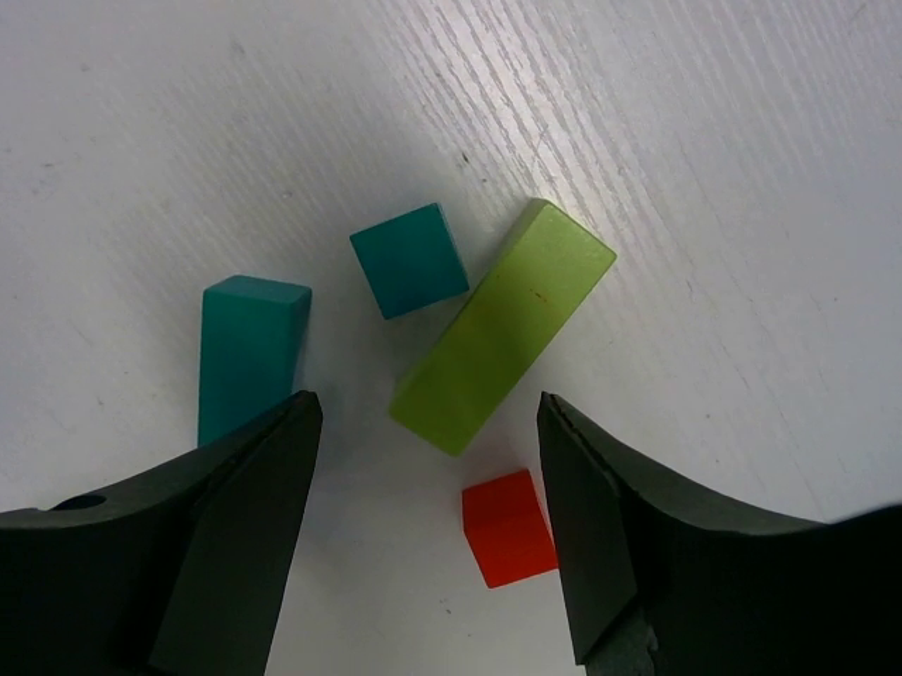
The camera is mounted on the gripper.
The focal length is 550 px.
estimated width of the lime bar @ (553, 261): 2.5 cm
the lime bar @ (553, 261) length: 7.4 cm
